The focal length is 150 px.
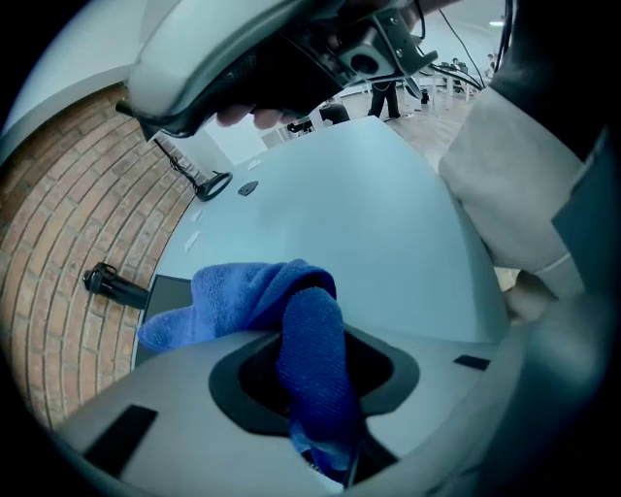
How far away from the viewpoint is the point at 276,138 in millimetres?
1551

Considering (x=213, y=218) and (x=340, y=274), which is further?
(x=213, y=218)

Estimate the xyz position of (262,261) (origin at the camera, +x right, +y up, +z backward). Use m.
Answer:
(-0.070, -0.024, -0.212)

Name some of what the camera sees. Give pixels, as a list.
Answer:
- telephone (120, 288)

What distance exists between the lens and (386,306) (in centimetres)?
12.9

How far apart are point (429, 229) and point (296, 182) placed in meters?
0.251

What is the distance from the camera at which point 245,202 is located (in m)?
0.329

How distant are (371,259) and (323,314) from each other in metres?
0.102

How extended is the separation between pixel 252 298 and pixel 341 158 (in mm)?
317

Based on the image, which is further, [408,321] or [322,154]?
[322,154]

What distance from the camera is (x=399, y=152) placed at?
0.795ft

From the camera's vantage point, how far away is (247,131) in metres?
0.685

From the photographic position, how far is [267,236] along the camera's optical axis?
0.238 metres

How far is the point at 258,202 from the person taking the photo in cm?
30.5

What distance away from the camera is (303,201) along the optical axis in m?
0.252

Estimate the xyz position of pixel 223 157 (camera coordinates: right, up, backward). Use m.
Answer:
(-0.393, 0.402, -0.556)

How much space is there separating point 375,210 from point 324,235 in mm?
80

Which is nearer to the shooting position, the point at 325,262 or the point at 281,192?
the point at 325,262
